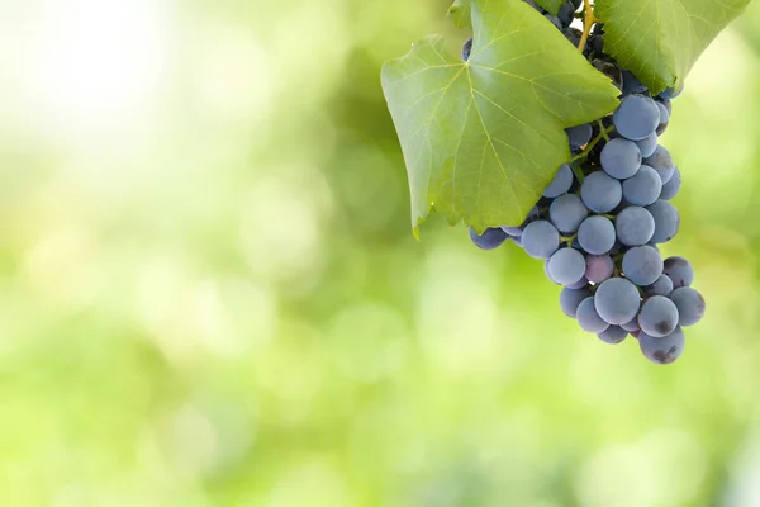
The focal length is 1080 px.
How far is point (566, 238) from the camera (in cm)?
37.8
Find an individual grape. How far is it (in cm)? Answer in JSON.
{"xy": [636, 117], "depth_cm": 36.0}
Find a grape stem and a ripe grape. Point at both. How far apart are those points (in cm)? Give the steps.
Grape stem: at (593, 143), depth: about 37.4 cm
Ripe grape: at (617, 301), depth: about 37.2 cm
Difference across the image: about 5.5 cm
Depth difference = 37.4 - 37.2 = 0.2 cm
Total distance = sqrt(difference across the image^2 + depth difference^2) = sqrt(5.5^2 + 0.2^2) = 5.5 cm
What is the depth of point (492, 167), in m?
0.363
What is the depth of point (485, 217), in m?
0.366
